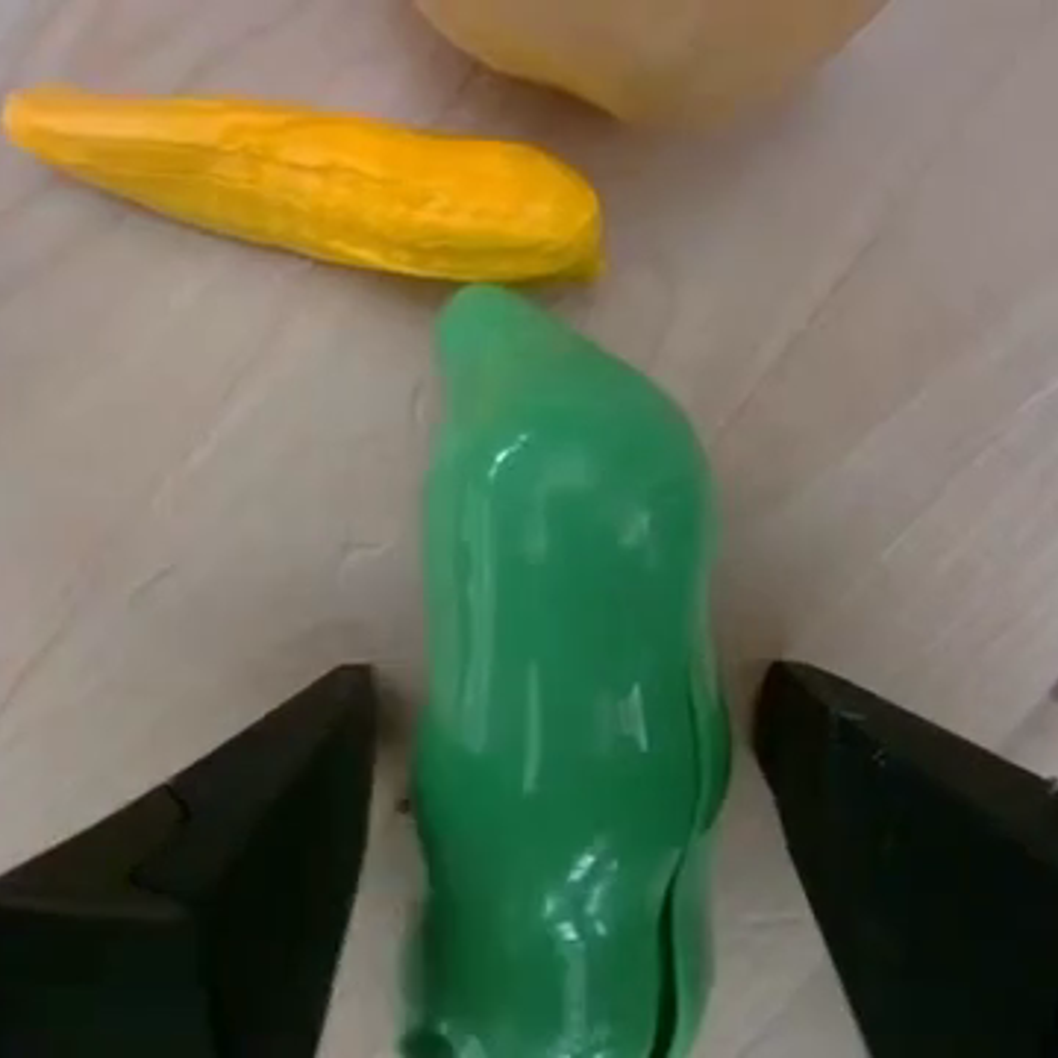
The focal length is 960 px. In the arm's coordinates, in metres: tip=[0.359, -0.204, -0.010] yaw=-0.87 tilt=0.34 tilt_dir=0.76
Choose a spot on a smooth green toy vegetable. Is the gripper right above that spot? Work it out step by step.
Smooth green toy vegetable: at (574, 730)
Going straight down, the gripper lands at: (549, 705)
Offset right in the image ≈ 0.000 m
Offset up in the image ≈ 0.004 m
Image right, in the arm's axes = (cos(yaw), sin(yaw)) = (cos(-0.87), sin(-0.87)) = (0.645, -0.764)
Image up, in the arm's axes = (-sin(yaw), cos(yaw)) = (0.764, 0.645)
Move = offset right × image right + offset up × image up = 0.000 × (0.645, -0.764) + 0.004 × (0.764, 0.645) = (0.003, 0.003) m
Target = tip + move = (0.359, -0.204) + (0.003, 0.003) = (0.362, -0.201) m
Distance to move = √(0.003² + 0.003²) = 0.004 m
Lined up (within 0.02 m)? 0.004 < 0.02, so yes
